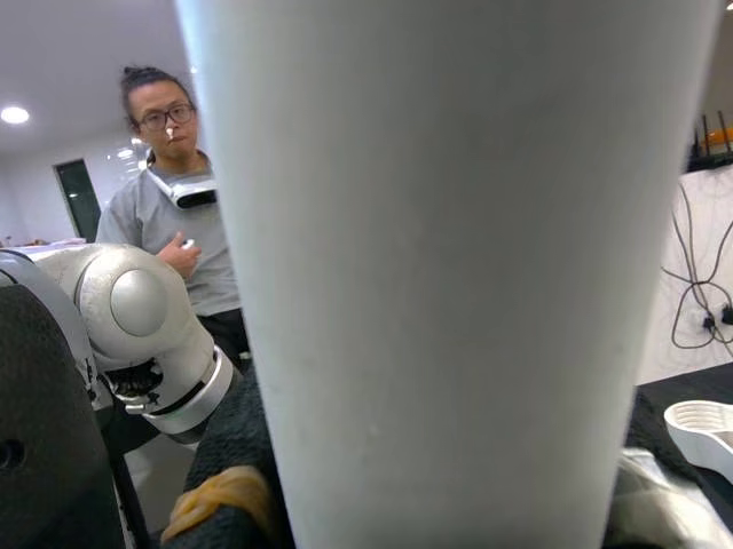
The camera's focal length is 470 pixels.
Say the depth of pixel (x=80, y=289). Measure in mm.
Approximately 239 millimetres
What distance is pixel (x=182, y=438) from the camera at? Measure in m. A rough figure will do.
Approximately 0.30 metres
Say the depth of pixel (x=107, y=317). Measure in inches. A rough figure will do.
Approximately 10 inches
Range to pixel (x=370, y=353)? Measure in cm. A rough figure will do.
Approximately 5 centimetres
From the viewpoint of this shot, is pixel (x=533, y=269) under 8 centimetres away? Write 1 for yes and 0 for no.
1
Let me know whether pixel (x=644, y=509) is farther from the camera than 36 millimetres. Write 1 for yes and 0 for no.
1
